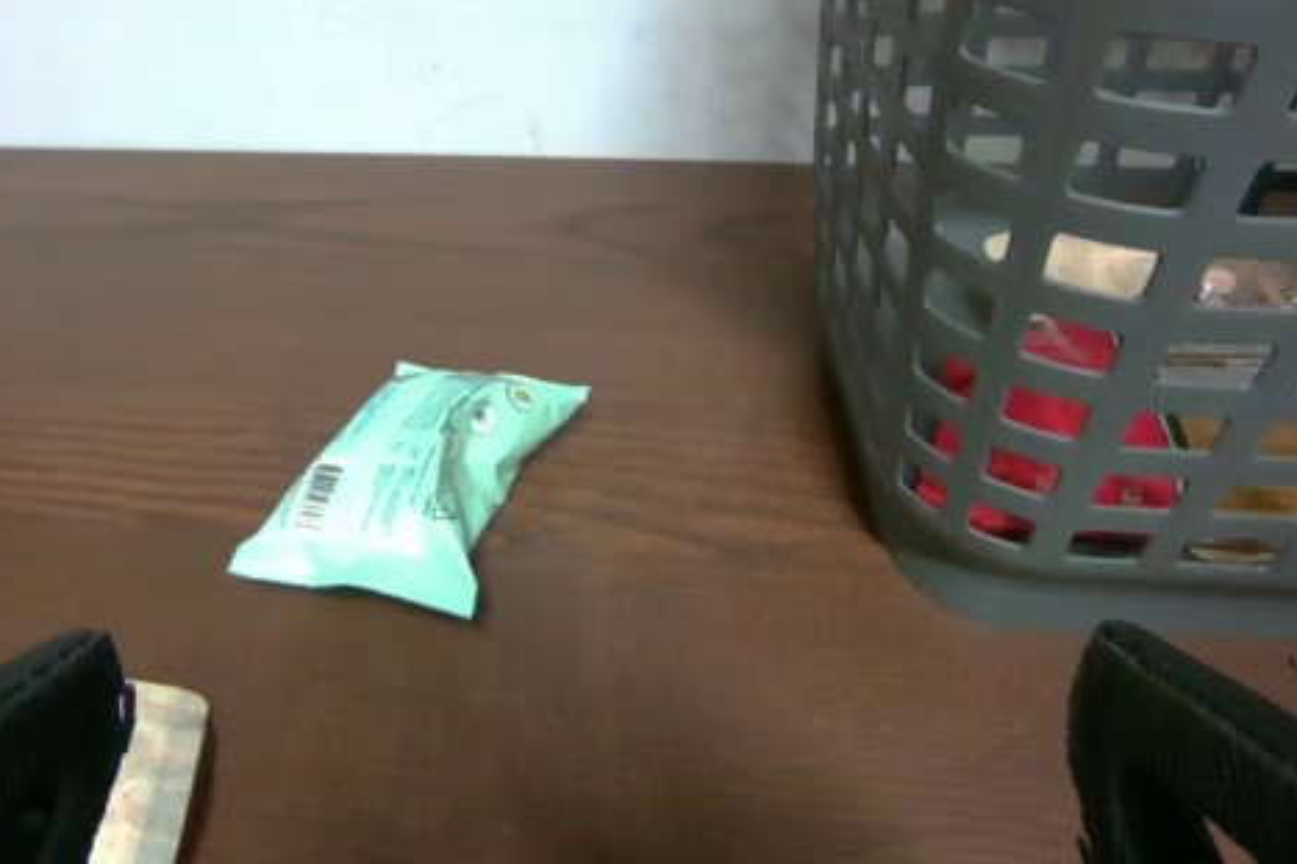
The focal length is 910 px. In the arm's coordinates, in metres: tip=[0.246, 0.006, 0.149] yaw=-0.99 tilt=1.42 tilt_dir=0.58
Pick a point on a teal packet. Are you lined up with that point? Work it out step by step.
Teal packet: pixel (376, 520)
Spot straight below the gripper: below the image
Offset right in the image ~ -0.057 m
Offset up in the image ~ 0.152 m
Image right, in the arm's axes = (cos(yaw), sin(yaw)) = (cos(-0.99), sin(-0.99)) = (0.549, -0.836)
Image up, in the arm's axes = (-sin(yaw), cos(yaw)) = (0.836, 0.549)
Move = offset right * image right + offset up * image up = -0.057 * (0.549, -0.836) + 0.152 * (0.836, 0.549) = (0.096, 0.131) m
Goal = tip + move = (0.246, 0.006) + (0.096, 0.131) = (0.342, 0.137) m
Distance to move = sqrt(0.096**2 + 0.131**2) = 0.162 m
Lined up (within 0.02 m)? 0.162 >= 0.02, so no
